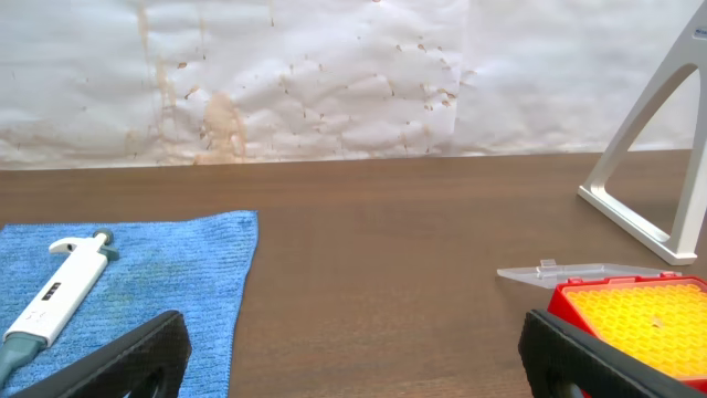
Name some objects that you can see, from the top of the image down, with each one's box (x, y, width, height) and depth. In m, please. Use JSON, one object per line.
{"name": "white plastic stand", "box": [578, 1, 129, 264], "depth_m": 0.363}
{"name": "blue towel", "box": [0, 211, 257, 186], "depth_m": 0.367}
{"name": "white pipette", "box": [0, 229, 118, 159], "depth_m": 0.277}

